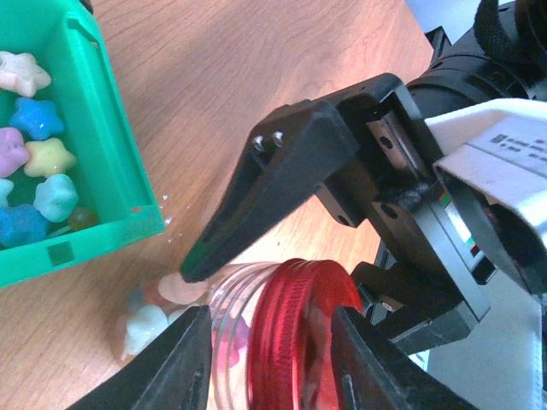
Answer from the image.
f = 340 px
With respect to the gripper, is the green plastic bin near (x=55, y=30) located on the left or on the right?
left
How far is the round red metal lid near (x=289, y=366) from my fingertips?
0.014 metres
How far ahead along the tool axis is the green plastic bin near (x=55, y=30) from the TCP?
0.105 metres
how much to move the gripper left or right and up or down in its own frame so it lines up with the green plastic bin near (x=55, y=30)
left by 0.103 metres and up by 0.081 metres
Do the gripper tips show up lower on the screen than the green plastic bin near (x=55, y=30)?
yes
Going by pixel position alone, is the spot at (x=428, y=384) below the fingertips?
yes
